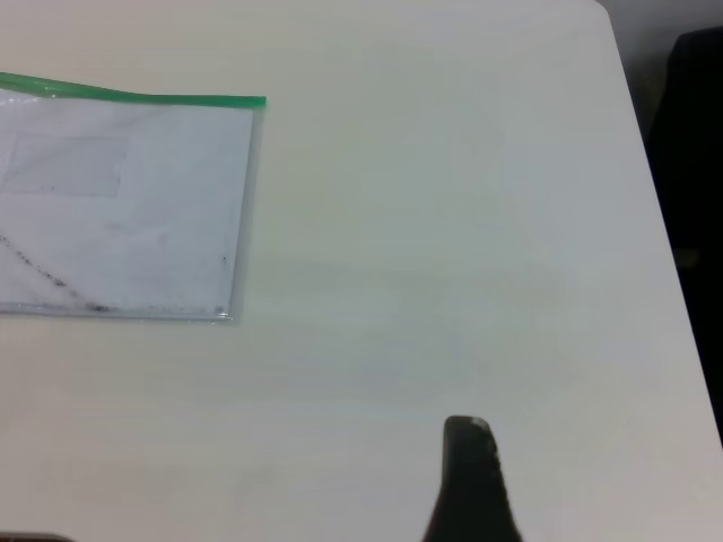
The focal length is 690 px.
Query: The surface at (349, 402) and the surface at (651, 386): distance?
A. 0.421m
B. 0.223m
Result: B.
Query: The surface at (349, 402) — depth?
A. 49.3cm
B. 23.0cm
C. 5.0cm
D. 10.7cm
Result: A.
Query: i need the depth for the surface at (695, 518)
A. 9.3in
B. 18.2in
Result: B.
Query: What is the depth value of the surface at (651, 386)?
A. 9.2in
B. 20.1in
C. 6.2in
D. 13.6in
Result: B.
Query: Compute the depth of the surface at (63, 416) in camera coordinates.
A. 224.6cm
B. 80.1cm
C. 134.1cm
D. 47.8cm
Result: D.
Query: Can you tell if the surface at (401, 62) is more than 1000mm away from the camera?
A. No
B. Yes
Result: A.
